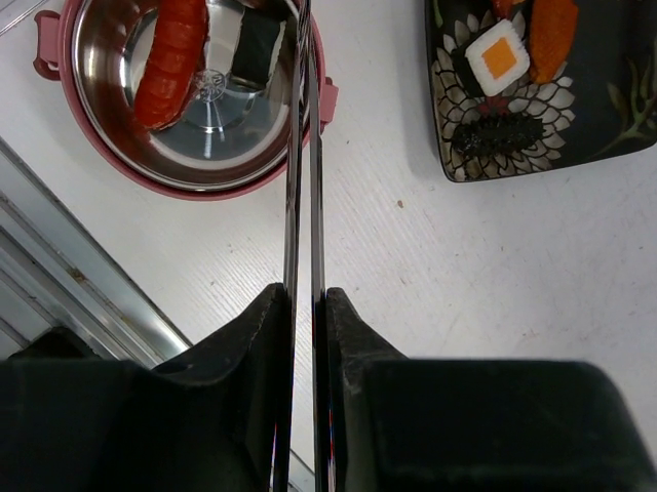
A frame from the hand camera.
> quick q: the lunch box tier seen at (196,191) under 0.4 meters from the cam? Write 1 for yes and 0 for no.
1
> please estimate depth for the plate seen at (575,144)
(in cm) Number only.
32.4
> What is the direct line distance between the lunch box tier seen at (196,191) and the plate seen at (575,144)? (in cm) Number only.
29.7
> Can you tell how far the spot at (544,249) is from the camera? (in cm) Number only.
36.5
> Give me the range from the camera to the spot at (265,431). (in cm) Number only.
6.6
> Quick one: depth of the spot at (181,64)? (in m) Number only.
0.246
